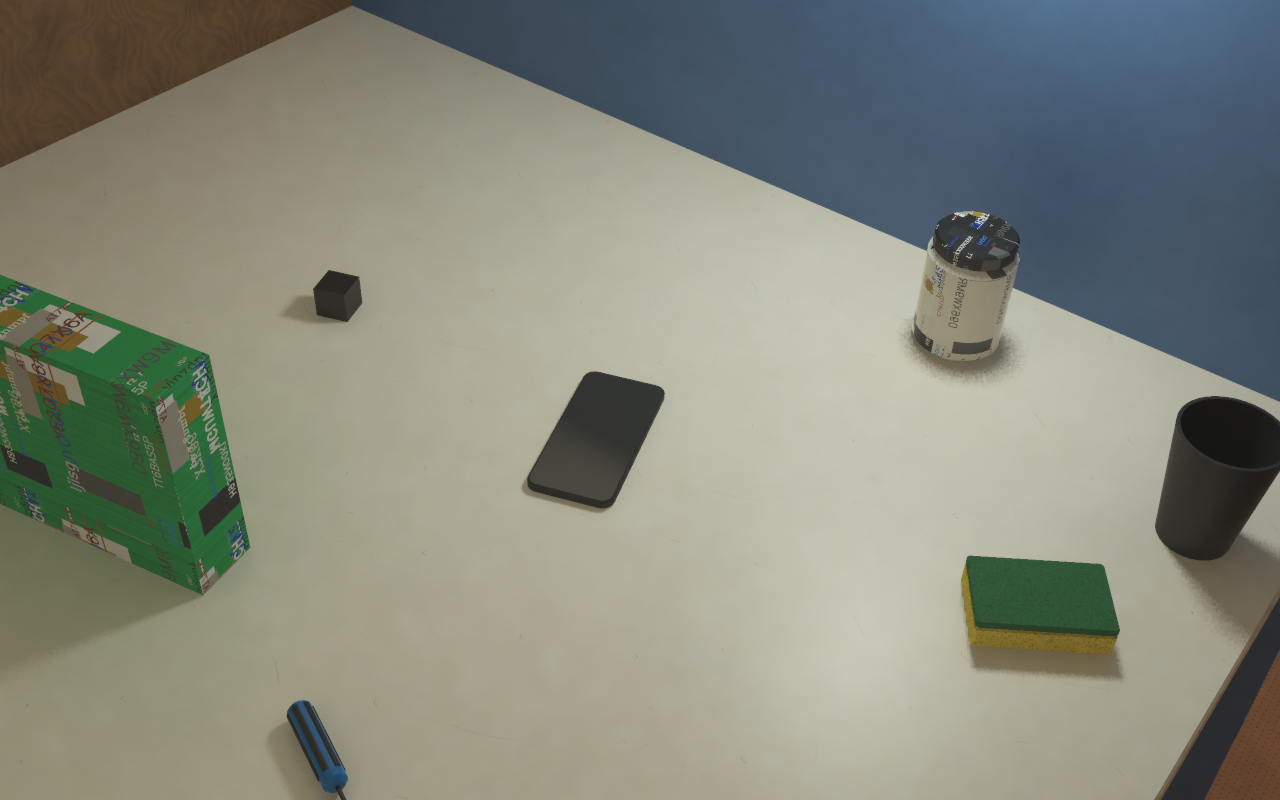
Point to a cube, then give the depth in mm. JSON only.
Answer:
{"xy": [337, 295], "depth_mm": 1266}

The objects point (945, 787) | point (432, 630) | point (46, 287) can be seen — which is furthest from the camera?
point (46, 287)

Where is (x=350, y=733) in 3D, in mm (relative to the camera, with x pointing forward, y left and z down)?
(955, 191, 221)

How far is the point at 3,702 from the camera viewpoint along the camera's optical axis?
0.965 metres

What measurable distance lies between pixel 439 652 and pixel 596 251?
497 millimetres

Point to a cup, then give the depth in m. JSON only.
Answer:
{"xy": [1212, 488], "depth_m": 1.039}

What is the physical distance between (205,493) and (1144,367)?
2.616 feet

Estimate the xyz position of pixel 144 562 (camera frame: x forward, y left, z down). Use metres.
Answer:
(1.051, 0.361, 0.118)

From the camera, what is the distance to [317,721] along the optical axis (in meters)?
0.942

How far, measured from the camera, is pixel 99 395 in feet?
3.095

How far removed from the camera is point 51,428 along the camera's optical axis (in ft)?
3.273

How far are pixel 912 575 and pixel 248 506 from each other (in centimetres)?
50.7

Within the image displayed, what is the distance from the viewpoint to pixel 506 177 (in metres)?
1.470

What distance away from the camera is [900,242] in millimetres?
1404

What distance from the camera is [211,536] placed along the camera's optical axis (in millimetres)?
1025

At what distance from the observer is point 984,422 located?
120.8cm

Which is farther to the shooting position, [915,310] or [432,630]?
[915,310]

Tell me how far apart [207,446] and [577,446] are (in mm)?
300

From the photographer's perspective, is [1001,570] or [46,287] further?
[46,287]
